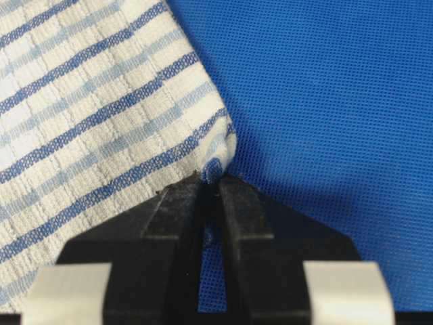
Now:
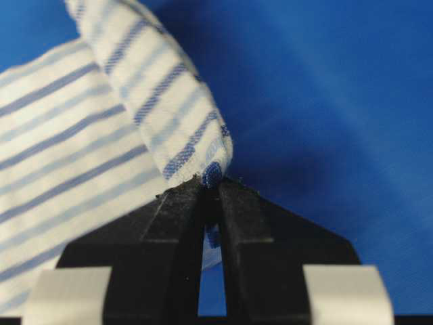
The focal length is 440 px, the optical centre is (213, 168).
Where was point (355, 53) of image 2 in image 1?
[243, 48]
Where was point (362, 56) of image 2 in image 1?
[252, 51]
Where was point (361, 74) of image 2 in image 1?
[251, 73]
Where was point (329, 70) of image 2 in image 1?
[212, 71]
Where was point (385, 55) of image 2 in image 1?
[279, 48]
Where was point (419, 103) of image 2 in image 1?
[321, 106]
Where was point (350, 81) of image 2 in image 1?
[237, 84]
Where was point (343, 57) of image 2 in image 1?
[228, 53]
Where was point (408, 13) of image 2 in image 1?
out of view
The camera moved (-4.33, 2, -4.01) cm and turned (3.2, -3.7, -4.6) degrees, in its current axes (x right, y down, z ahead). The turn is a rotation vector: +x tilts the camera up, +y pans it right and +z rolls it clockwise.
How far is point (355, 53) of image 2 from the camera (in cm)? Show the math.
Same point in image 1: (243, 48)
Lens distortion: small
Without the rotation = (243, 48) rotated by (-3.2, 3.7, 4.6) degrees = (280, 77)
Parallax in x = 280 − 355 = -75 px
Pixels from centre = 280 − 213 = 67 px
Depth = (focal length × move right − pixels from centre × move ahead) ÷ parallax = (440 × (-4.33) − 67 × (-4.01)) ÷ (-75) = (-1905.2 − (-268.67)) ÷ (-75) = -1636.53 ÷ (-75) = 21.8 cm
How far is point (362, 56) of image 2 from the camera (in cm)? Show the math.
Same point in image 1: (252, 51)
Lens distortion: small
Without the rotation = (252, 51) rotated by (-3.2, 3.7, 4.6) degrees = (288, 81)
Parallax in x = 288 − 362 = -74 px
Pixels from centre = 288 − 213 = 75 px
Depth = (focal length × move right − pixels from centre × move ahead) ÷ parallax = (440 × (-4.33) − 75 × (-4.01)) ÷ (-74) = (-1905.2 − (-300.75)) ÷ (-74) = -1604.45 ÷ (-74) = 21.7 cm
